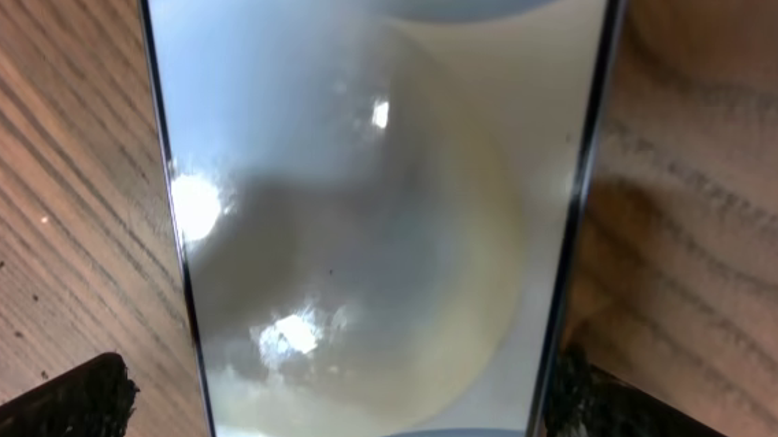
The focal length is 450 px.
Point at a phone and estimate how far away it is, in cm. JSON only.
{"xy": [378, 100], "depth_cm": 7.6}
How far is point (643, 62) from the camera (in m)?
0.072
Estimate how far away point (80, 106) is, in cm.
9.4
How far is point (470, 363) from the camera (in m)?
0.092
